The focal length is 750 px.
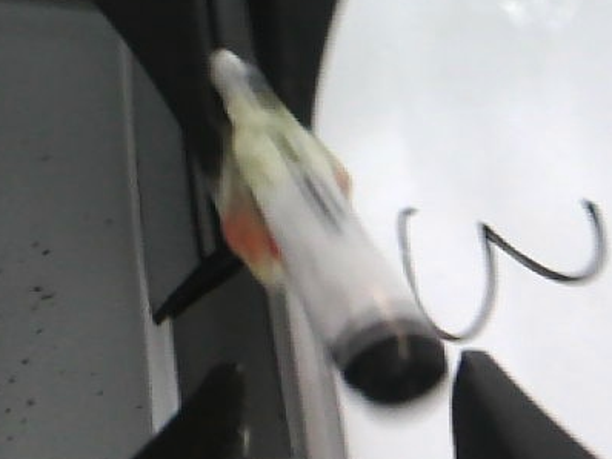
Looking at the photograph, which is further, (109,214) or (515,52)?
(109,214)

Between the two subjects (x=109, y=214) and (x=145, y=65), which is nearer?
(x=145, y=65)

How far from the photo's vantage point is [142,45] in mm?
148

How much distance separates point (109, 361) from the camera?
1.14m

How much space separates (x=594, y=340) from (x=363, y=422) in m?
0.10

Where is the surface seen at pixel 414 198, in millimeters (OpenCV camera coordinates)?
(48, -14, 329)

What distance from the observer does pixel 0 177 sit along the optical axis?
3.843 feet

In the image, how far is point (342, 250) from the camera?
0.385ft

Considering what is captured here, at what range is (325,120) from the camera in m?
0.36

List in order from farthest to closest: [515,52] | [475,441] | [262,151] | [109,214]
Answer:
1. [109,214]
2. [515,52]
3. [262,151]
4. [475,441]

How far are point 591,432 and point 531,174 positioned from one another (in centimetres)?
10.3

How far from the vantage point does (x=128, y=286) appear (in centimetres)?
118.0

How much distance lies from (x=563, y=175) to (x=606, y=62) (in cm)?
4.9

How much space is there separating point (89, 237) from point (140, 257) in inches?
18.70

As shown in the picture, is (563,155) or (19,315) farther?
(19,315)

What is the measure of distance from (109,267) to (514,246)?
3.149ft

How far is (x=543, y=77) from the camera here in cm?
30.8

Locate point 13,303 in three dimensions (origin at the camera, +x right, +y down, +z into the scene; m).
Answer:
(-0.416, 0.105, 1.117)

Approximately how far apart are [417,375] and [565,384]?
8.16 inches

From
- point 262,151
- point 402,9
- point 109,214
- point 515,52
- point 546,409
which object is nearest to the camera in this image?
point 262,151

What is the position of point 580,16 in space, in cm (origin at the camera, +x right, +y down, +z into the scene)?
(11.3, -8.8, 30.4)

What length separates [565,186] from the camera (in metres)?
0.30

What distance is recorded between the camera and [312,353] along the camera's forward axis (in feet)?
1.11
